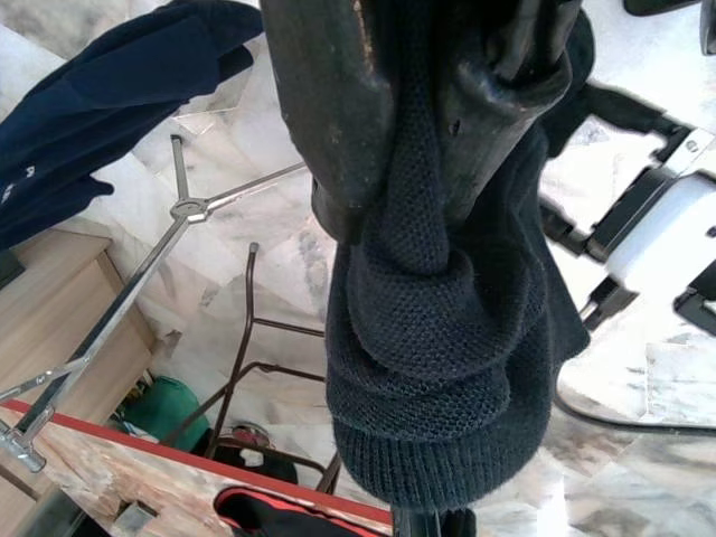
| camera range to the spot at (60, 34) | 1.071 m |
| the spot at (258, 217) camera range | 1.252 m |
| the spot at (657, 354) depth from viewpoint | 1.171 m |
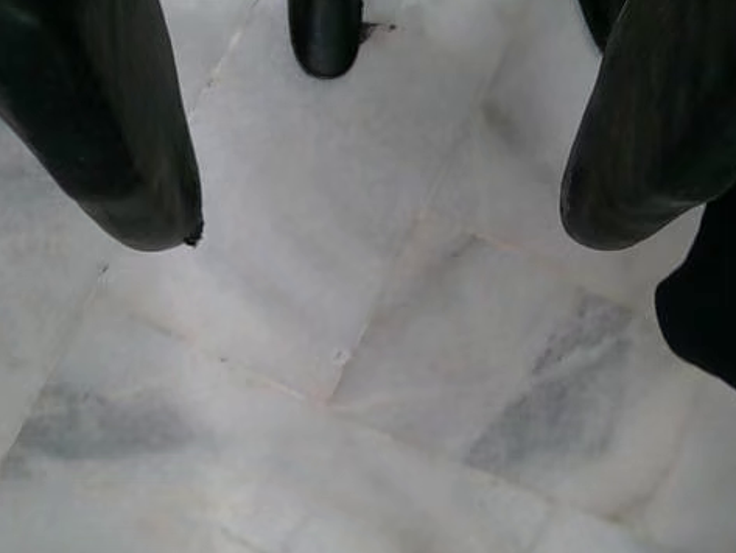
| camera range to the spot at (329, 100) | 0.635 m |
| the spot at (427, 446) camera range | 0.716 m |
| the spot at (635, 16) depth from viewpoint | 0.078 m |
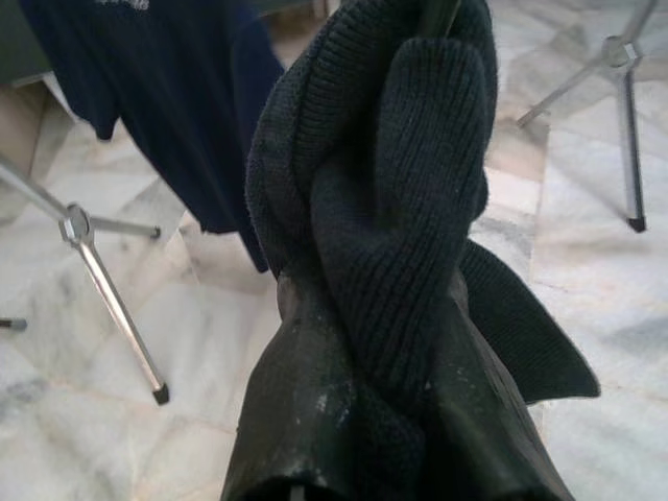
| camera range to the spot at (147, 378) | 0.803 m |
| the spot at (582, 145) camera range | 1.093 m |
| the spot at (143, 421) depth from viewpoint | 0.813 m |
